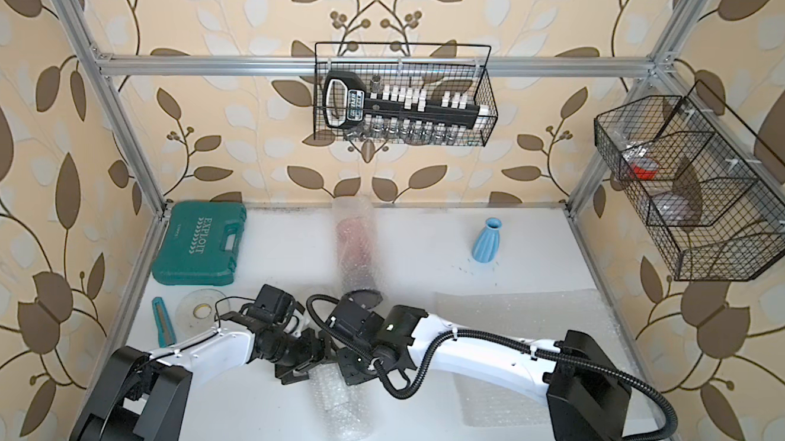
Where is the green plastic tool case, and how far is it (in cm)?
(199, 242), 108.3 cm
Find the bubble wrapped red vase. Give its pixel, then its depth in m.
(356, 223), 1.059 m
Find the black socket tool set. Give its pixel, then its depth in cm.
(392, 112), 86.2 cm
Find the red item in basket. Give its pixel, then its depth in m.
(637, 172), 0.829 m
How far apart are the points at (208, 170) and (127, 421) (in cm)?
81.5
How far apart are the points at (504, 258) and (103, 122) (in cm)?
102.5
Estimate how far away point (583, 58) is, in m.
0.93
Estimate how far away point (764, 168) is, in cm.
70.3
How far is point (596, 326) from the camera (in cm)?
98.5
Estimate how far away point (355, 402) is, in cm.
80.2
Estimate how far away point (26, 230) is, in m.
0.76
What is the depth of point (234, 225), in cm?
114.0
